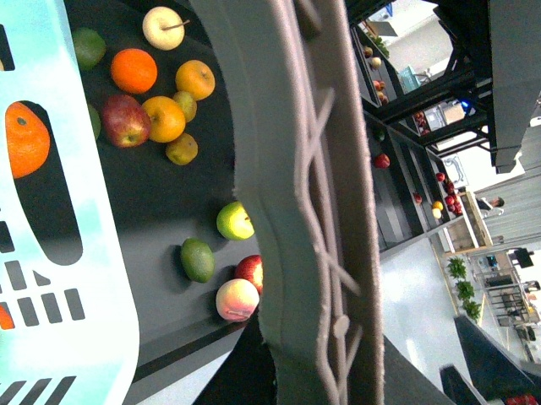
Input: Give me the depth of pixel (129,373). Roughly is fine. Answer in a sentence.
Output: Looking through the camera, pixel (129,373) is about 21 centimeters away.
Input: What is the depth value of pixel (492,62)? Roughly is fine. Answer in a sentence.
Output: Looking through the camera, pixel (492,62) is about 59 centimeters away.
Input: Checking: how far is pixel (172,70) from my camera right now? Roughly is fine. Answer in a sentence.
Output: The estimated depth of pixel (172,70) from the camera is 72 centimeters.
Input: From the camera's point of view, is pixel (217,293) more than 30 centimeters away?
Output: yes
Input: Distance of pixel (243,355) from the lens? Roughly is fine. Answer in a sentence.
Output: Pixel (243,355) is at a depth of 7 centimeters.
